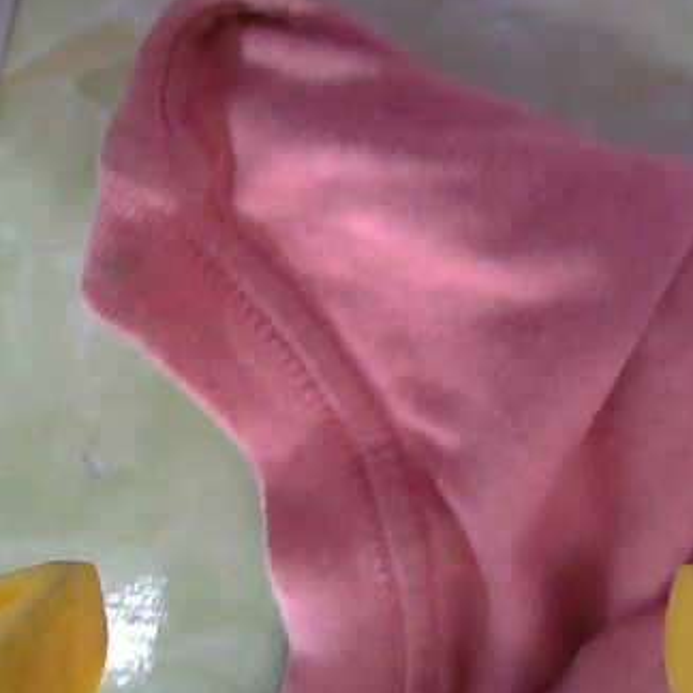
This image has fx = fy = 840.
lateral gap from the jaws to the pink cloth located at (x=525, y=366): 2.2 centimeters to the right
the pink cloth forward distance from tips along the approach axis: 4.1 centimeters
